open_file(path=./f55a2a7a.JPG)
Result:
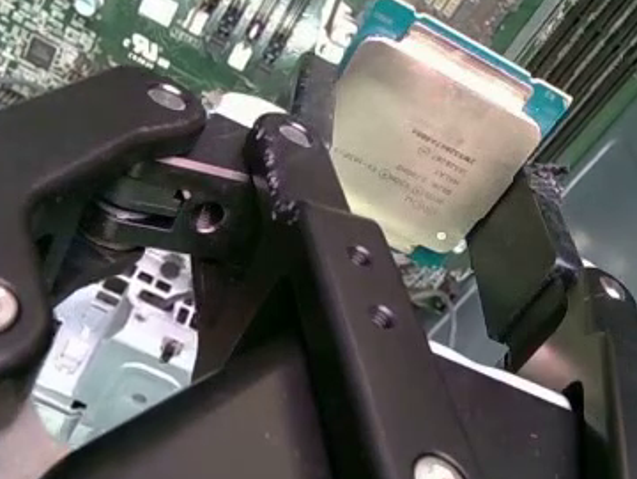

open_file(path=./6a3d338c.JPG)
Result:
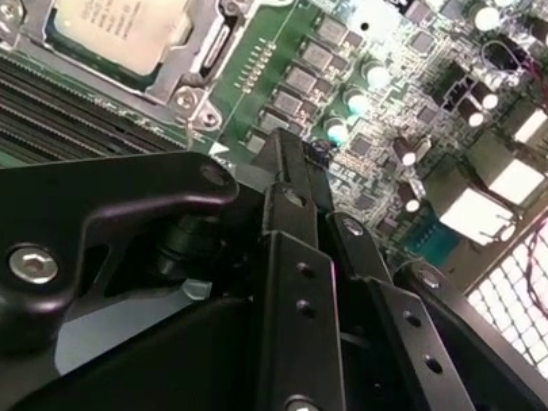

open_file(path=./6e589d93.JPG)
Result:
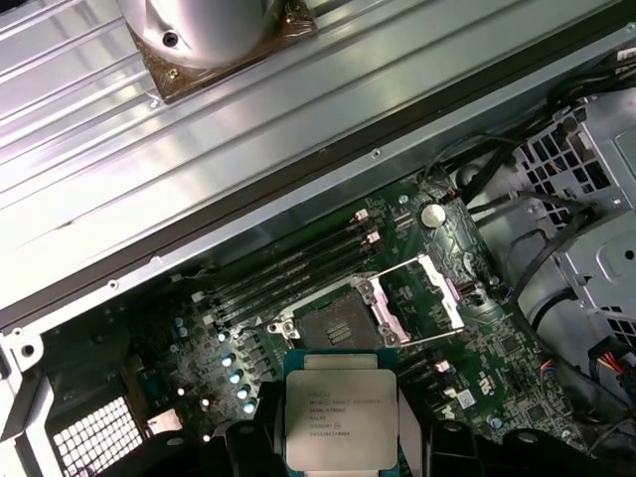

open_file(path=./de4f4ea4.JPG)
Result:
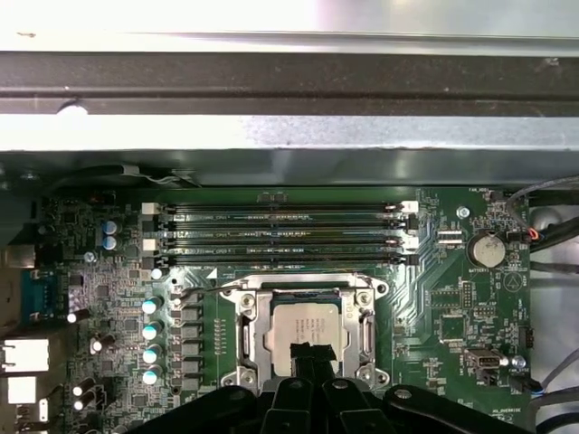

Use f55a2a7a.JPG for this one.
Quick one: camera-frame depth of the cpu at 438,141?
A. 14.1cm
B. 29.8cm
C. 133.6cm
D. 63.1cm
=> A
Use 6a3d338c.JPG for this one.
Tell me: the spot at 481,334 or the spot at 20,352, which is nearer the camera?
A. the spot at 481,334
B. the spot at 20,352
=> B
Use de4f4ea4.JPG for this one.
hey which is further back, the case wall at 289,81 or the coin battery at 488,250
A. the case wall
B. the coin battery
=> B
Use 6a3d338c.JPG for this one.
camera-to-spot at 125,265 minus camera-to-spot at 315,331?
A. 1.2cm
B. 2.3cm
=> B
